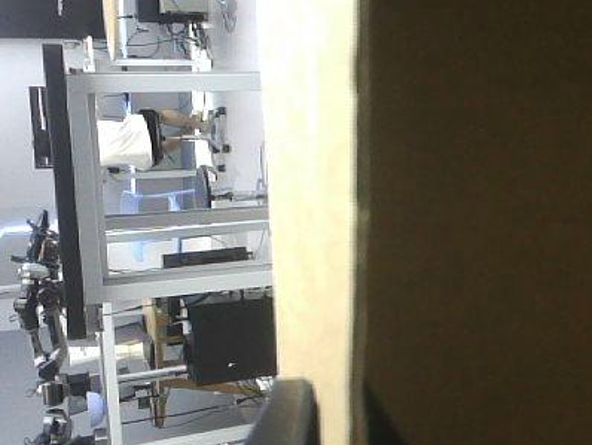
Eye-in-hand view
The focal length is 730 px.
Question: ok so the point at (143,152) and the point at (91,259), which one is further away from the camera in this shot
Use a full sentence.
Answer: Between the point at (143,152) and the point at (91,259), the greater distance from the camera belongs to the point at (143,152).

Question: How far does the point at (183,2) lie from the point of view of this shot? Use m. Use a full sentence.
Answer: From the viewpoint of this photo, the point at (183,2) is 5.70 m away.

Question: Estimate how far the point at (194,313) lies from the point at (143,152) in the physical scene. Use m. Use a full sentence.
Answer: From the point at (143,152) to the point at (194,313) it is 2.38 m.

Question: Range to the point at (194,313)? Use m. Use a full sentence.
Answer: Along the camera's viewing axis, the point at (194,313) is 3.56 m out.

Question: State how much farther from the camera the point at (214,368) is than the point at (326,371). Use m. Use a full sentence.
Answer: The additional distance from the camera to the point at (214,368), beyond the point at (326,371), is 3.52 m.

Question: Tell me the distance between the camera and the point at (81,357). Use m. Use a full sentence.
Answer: The distance between the lens and the point at (81,357) is 3.34 m.

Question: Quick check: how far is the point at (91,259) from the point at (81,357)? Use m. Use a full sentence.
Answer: A string stretched from the point at (91,259) to the point at (81,357) would measure 1.30 m.

